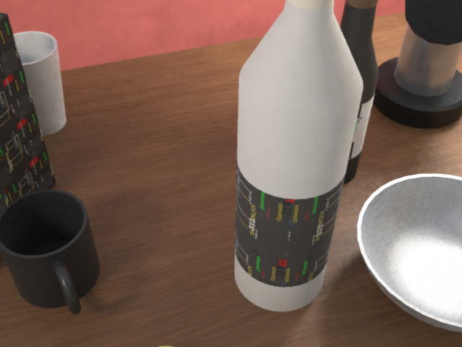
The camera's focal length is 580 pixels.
Query: How far is the cup located at (42,78) from pixel (117,211)?
Result: About 17.6 cm.
Query: Please tell me the depth of the mug located at (46,233) as seen from the camera.
Result: 58.4 cm, roughly.
Query: Looking at this photo, would you say the cup located at (42,78) is nearer to the camera than pixel (353,41)? Return a boolean.
Result: False
Query: Tell me which of pixel (319,147) and pixel (117,211) sits nearer to the lens.
Result: pixel (319,147)
Query: Okay, how far behind pixel (404,241) does pixel (103,35) sit?
Result: Estimated 46.7 cm.
